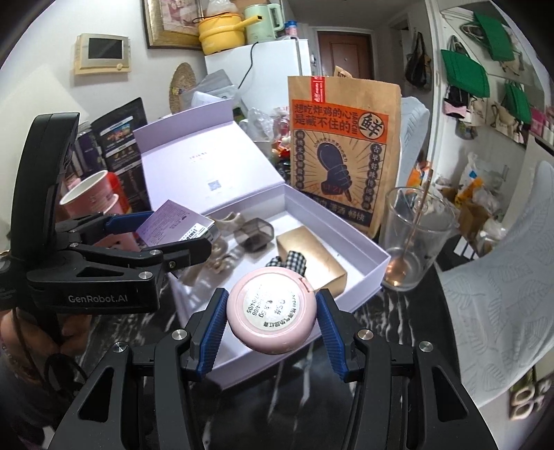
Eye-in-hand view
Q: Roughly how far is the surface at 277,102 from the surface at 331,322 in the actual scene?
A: 1.04 m
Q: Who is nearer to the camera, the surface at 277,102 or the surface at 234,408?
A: the surface at 234,408
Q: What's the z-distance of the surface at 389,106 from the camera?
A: 0.18 m
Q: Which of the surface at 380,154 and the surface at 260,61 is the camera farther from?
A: the surface at 260,61
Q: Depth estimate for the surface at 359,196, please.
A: 0.28 m
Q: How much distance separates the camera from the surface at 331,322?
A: 0.08 m
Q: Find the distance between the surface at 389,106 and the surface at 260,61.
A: 0.89 m
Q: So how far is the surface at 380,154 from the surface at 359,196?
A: 0.07 m
